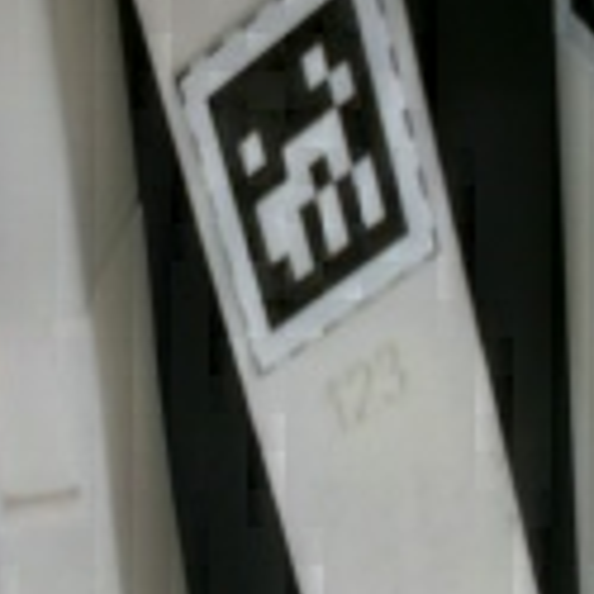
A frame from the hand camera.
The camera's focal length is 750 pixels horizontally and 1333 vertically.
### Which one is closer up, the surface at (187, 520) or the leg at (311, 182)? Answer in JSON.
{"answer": "leg at (311, 182)"}

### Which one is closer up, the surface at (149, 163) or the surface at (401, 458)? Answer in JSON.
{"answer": "surface at (401, 458)"}

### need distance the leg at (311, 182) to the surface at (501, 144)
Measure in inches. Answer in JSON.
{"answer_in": 1.6}

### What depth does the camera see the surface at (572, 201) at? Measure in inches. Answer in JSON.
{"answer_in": 4.7}

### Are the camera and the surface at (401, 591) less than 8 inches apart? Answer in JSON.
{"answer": true}

